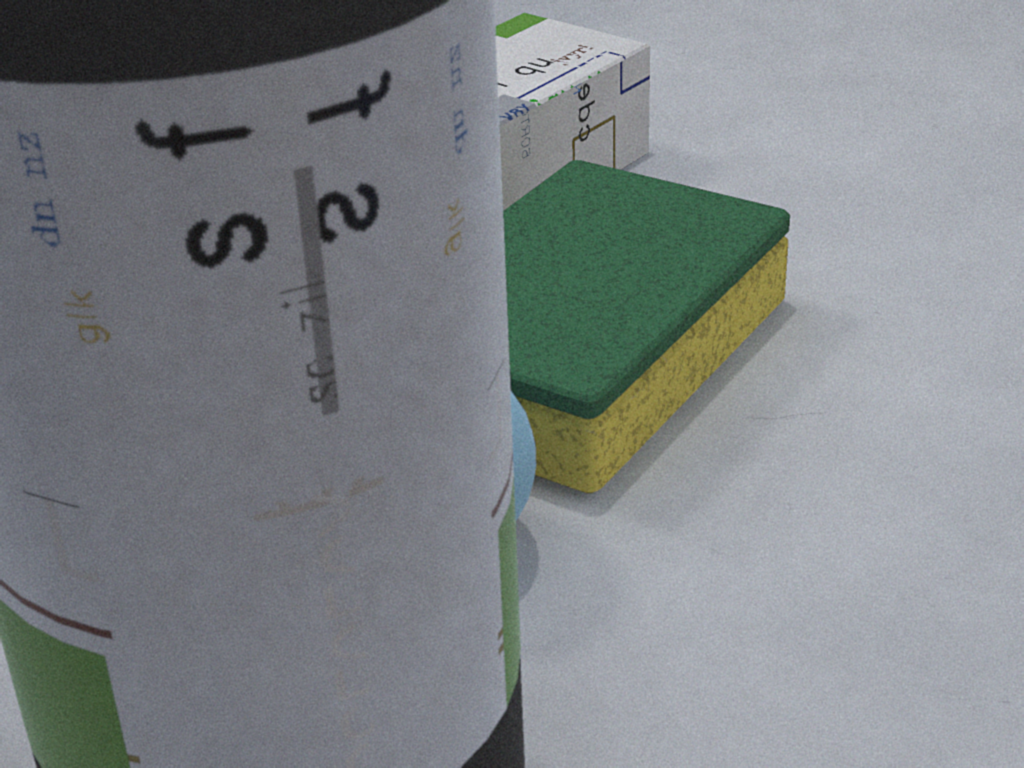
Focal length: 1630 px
Prompt: What depth would a depth sensor at the camera report for the spot at 323,394?
Response: around 18.5 cm

Prompt: how far away is the sponge at 627,306 from the camera in this shot
Response: around 36.5 cm

Prompt: Looking at this photo, what's the depth of the spot at 650,410?
Response: around 35.9 cm

